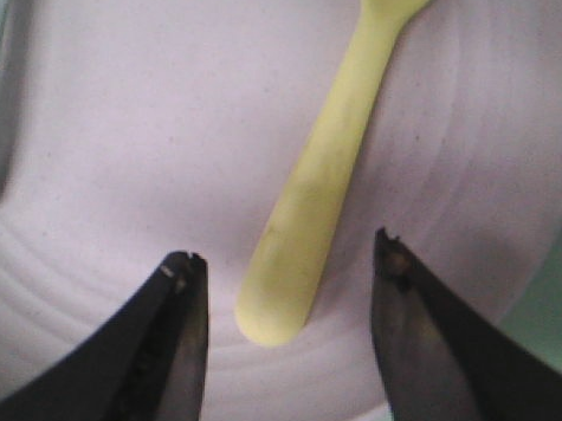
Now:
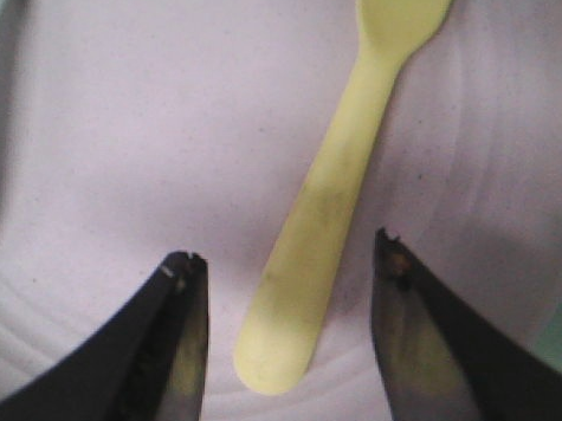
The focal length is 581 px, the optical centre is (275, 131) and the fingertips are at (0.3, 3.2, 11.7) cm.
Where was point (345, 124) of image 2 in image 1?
[346, 84]
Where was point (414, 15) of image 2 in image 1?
out of view
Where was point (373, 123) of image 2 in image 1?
[372, 83]
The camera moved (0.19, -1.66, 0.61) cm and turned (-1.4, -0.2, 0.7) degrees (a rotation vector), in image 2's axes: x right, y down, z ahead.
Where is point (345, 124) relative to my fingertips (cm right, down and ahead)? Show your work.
Match in image 1: (346, 84)
Lens distortion: small
With the camera's turn undone = (346, 84) rotated by (1.4, 0.2, -0.7) degrees = (348, 69)
Shift in y = 69 - 124 = -55 px
Pixels from centre = 69 - 131 = -62 px
Depth = (focal length * move down - pixels from centre * move ahead) / shift = (581 * (-1.66) - (-62) * 0.61) / (-55) = (-964.46 - (-37.82)) / (-55) = -926.64 / (-55) = 16.8 cm
Right of the camera = (x - centre x) * depth / focal length = (345 - 275) * 16.8 / 581 = 2.0 cm
Down from the camera = (y - centre y) * depth / focal length = (124 - 131) * 16.8 / 581 = -0.2 cm
Offset = (right, down, depth) - fingertips = (2.0, -0.2, 16.8) - (0.3, 3.2, 11.7) = (1.7, -3.4, 5.1) cm
Is that point where the fingertips would close? no
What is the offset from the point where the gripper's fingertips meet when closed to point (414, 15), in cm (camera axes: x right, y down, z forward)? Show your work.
Match in image 1: out of view, so can't triangulate
Depth by eye ~ 16.1 cm
Right of the camera = (x - centre x) * depth / focal length = (414 - 275) * 16.1 / 581 = 3.9 cm
Down from the camera = (y - centre y) * depth / focal length = (15 - 131) * 16.1 / 581 = -3.2 cm
Offset = (right, down, depth) - fingertips = (3.9, -3.2, 16.1) - (0.3, 3.2, 11.7) = (3.6, -6.4, 4.4) cm
Is that point where the fingertips would close? no
